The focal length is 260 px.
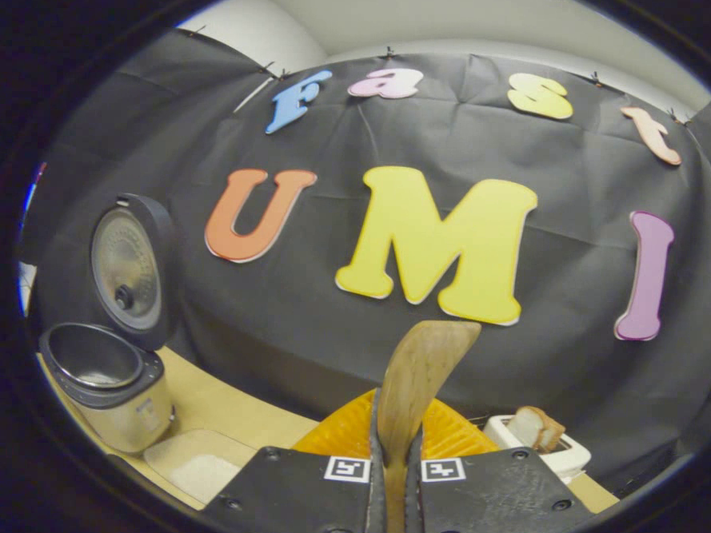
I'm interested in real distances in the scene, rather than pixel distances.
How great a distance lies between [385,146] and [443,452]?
64.5cm

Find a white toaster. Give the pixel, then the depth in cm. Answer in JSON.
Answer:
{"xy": [568, 460], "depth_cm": 15.9}

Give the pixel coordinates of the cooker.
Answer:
[112, 382]

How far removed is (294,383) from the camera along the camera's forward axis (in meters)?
0.50

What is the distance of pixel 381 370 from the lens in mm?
441

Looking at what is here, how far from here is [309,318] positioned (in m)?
0.51

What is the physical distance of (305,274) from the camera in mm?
542

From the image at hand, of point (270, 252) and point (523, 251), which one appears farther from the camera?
point (270, 252)

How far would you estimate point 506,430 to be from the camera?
0.29 meters

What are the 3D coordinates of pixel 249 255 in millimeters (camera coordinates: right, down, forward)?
(-255, -36, 601)

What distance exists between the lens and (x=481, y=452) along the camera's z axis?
0.06 metres

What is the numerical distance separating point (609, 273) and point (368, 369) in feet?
1.65

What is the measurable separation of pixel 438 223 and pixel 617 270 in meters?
0.37

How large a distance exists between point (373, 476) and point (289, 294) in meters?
0.51

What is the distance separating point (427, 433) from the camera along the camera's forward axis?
3.21 inches

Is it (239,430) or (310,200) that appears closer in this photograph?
(239,430)

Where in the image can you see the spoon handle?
[415,382]

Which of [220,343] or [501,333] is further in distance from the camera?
[220,343]

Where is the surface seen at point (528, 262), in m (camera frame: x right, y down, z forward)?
(0.299, -0.016, 0.390)

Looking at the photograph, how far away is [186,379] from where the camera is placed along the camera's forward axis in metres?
0.50
